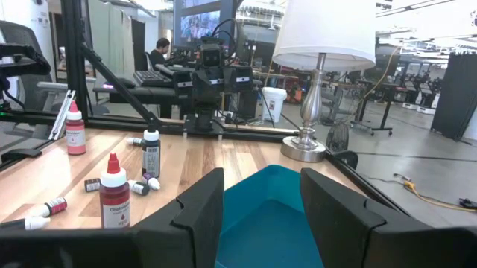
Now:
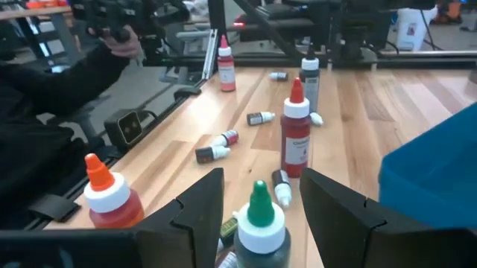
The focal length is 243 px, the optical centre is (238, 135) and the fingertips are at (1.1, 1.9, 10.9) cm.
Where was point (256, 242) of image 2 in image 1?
out of view
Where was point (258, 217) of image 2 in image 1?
out of view
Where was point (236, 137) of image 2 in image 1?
[64, 205]
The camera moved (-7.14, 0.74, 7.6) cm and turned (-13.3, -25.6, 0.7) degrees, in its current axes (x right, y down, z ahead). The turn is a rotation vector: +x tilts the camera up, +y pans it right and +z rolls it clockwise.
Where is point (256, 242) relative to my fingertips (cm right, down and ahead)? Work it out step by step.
In image 1: out of view, so can't triangulate
Depth: about 13.0 cm
Right of the camera = (x - centre x) * depth / focal length = (256 - 238) * 13.0 / 243 = 1.0 cm
Down from the camera = (y - centre y) * depth / focal length = (242 - 135) * 13.0 / 243 = 5.7 cm
Offset = (right, down, depth) - fingertips = (1.0, 5.7, 13.0) - (1.1, 1.9, 10.9) = (-0.1, 3.8, 2.1) cm
Between the fingers? no
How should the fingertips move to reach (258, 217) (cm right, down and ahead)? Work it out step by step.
In image 1: out of view, so can't triangulate
Depth: about 12.8 cm
Right of the camera = (x - centre x) * depth / focal length = (258 - 238) * 12.8 / 243 = 1.1 cm
Down from the camera = (y - centre y) * depth / focal length = (217 - 135) * 12.8 / 243 = 4.3 cm
Offset = (right, down, depth) - fingertips = (1.1, 4.3, 12.8) - (1.1, 1.9, 10.9) = (0.0, 2.4, 1.9) cm
Between the fingers? no
